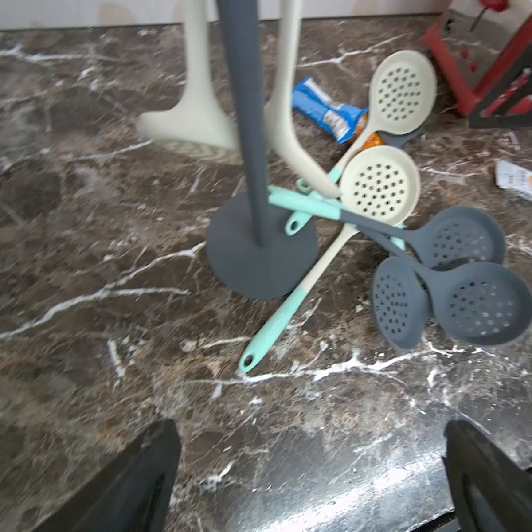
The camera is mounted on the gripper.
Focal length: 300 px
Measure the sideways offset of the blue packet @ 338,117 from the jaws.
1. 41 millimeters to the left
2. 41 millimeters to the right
2. 41 millimeters to the right
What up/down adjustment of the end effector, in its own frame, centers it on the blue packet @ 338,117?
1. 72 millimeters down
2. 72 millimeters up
2. 72 millimeters up
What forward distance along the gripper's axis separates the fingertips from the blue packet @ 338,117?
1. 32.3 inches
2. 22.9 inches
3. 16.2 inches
3. 16.2 inches
